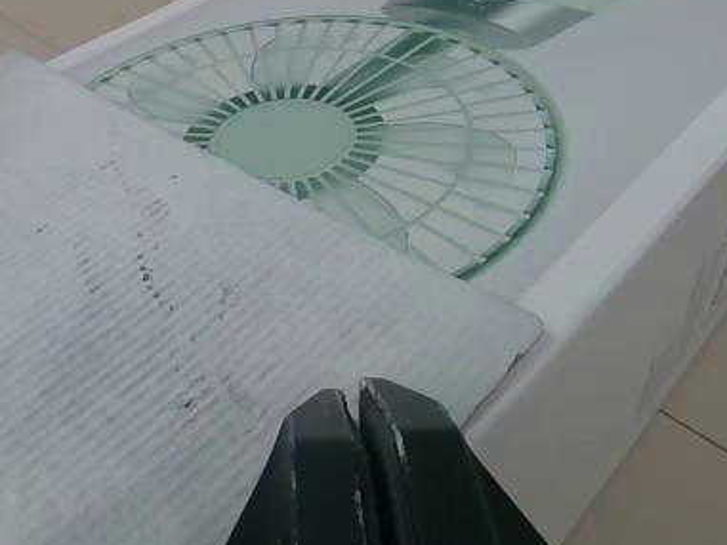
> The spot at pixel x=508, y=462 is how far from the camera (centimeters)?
11.8
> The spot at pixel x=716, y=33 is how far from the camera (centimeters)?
18.6
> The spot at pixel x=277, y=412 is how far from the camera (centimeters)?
10.4
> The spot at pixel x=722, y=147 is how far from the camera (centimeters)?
15.3
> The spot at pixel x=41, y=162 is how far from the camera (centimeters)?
15.1
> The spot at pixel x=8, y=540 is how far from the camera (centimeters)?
9.0
